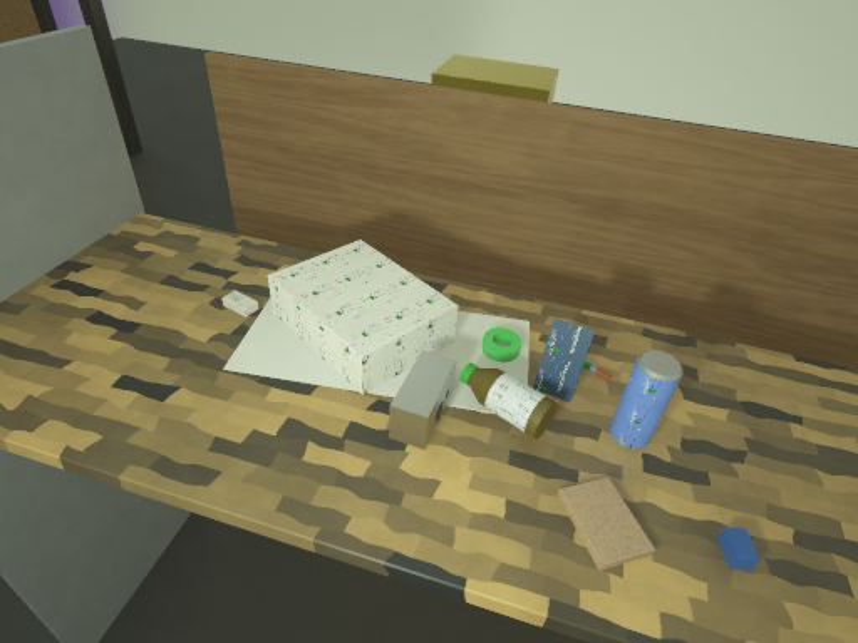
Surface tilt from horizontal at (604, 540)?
0°.
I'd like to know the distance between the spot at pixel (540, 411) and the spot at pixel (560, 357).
4.2 inches.
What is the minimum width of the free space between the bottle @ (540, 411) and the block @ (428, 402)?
0.3 inches.
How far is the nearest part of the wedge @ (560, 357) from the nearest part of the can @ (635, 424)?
2.4 inches.
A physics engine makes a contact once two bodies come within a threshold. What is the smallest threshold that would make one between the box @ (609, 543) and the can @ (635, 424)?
2.6 inches.
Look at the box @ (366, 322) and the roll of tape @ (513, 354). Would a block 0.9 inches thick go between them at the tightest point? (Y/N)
Y.
